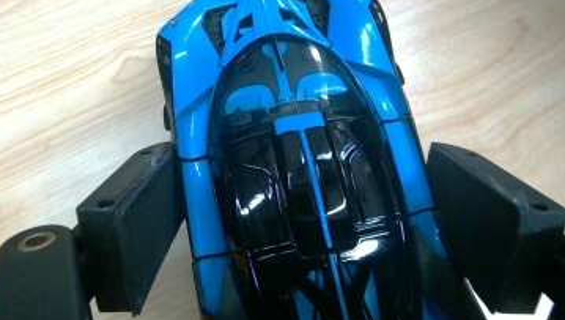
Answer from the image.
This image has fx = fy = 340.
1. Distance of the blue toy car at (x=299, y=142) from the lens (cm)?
7.9
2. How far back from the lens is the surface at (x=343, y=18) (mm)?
93
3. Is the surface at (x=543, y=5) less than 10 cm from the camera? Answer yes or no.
no
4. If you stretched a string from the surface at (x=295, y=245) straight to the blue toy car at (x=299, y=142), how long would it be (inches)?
0.9
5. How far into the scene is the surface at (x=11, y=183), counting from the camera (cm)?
13.4
